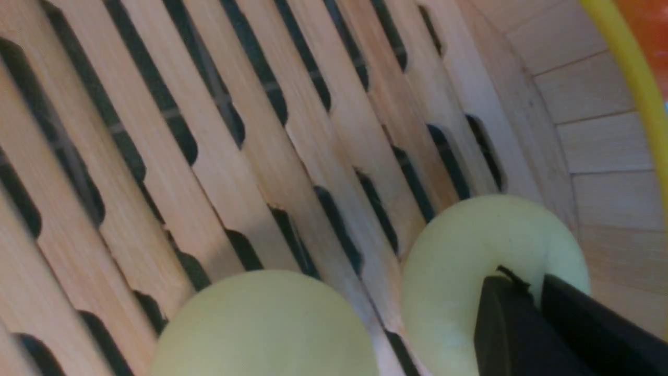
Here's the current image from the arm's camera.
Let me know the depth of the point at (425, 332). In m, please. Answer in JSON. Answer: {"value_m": 0.118}
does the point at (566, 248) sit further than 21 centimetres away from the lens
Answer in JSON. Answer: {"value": false}
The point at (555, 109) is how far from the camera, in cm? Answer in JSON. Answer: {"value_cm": 16.2}
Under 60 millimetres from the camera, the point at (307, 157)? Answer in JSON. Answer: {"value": false}
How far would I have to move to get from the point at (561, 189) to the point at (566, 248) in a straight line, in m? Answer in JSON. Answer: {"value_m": 0.058}
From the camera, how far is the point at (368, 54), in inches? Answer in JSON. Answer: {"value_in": 5.7}
